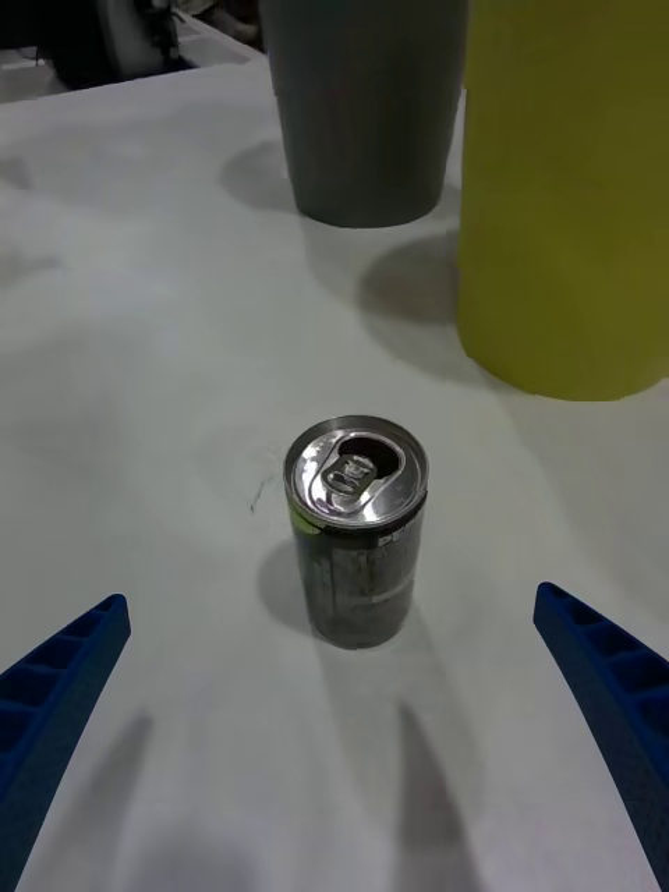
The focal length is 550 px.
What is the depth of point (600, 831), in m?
0.204
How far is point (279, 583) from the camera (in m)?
0.277
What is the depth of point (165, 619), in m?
0.265
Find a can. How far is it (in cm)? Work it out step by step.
Position in the image: (356, 506)
Edge pixels: (293, 531), (420, 531)
Span in pixels = 420 − 293 = 127 px
Physical span ≈ 4.6 cm
Distance from the camera = focal length × physical span / span in pixels = 550 × 4.6 / 127 = 19.9 cm
